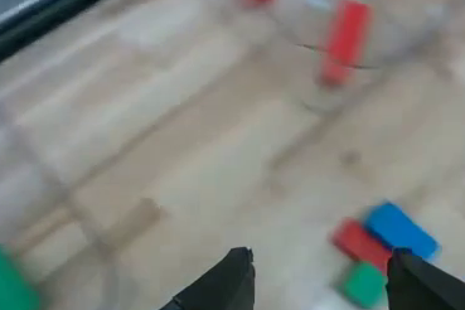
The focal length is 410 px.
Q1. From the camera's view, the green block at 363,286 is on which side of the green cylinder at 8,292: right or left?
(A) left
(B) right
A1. (B)

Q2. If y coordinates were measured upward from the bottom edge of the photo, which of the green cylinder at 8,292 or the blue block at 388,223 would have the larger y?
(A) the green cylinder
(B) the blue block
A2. (B)

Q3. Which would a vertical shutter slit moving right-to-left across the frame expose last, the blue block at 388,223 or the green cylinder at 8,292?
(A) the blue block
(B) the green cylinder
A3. (B)

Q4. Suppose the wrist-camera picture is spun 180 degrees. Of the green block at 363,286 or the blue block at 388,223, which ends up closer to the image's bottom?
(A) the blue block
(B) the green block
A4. (A)

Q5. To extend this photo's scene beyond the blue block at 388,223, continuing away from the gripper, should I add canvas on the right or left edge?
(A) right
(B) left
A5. (A)

